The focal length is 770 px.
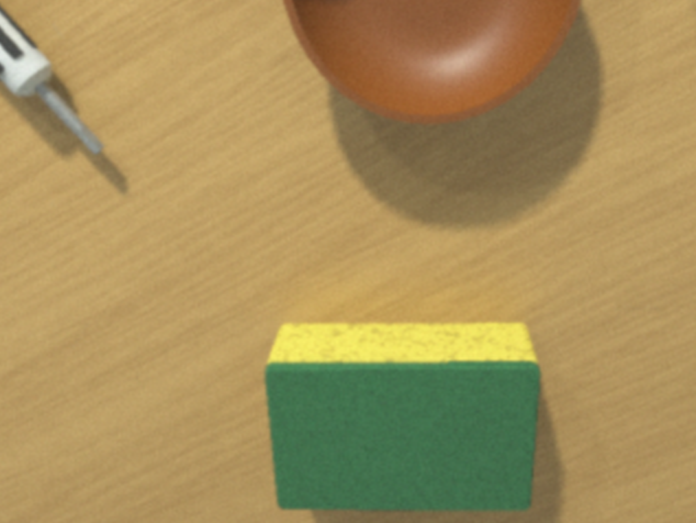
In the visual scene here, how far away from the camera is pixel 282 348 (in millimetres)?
308

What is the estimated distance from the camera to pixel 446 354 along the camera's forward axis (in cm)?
29.6

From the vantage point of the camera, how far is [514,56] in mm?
269

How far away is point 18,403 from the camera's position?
0.356 meters

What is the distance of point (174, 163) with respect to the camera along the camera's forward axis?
0.309 meters

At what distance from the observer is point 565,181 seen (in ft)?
0.980

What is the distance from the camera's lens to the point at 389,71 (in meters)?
0.279

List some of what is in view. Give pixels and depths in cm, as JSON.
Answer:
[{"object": "sponge", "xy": [402, 416], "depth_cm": 29.6}]
